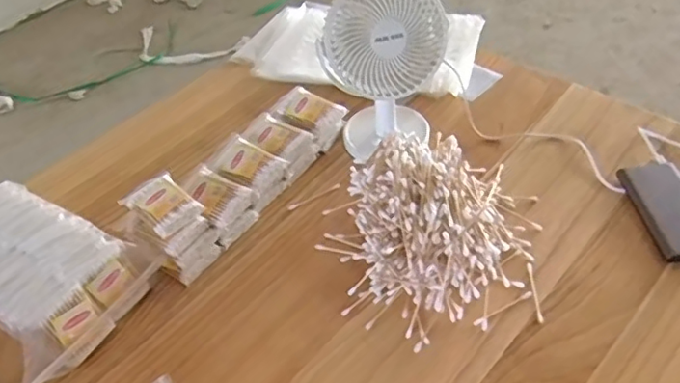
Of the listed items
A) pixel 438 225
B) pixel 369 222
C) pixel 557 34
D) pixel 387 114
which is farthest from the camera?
pixel 557 34

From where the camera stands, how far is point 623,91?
177.7 centimetres

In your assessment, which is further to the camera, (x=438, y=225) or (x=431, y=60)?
(x=431, y=60)

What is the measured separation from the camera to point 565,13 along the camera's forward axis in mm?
1952

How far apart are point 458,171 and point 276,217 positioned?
0.754 feet

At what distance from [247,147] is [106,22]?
1.769m

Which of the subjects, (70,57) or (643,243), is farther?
(70,57)

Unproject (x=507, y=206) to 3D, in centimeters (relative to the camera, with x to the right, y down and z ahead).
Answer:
(19.6, 1.8, 67.0)

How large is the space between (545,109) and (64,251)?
0.645 meters

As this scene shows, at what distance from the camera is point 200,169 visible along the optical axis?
69.4 cm

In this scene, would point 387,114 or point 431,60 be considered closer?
point 431,60

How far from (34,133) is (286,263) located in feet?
4.525

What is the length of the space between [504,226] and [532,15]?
1600 mm

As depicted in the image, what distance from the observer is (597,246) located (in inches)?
24.84

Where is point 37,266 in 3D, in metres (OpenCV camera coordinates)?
(-0.298, 0.074, 0.576)

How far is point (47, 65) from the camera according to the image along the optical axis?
200.5 centimetres

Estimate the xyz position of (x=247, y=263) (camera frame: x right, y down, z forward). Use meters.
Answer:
(-0.104, 0.081, 0.652)

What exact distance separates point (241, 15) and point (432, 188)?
176.6 cm

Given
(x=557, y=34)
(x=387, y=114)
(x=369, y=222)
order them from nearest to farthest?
(x=369, y=222) → (x=387, y=114) → (x=557, y=34)

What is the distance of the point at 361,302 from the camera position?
0.599m

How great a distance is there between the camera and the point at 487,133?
780 millimetres

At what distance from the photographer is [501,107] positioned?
0.812 metres

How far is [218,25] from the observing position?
2.113 metres
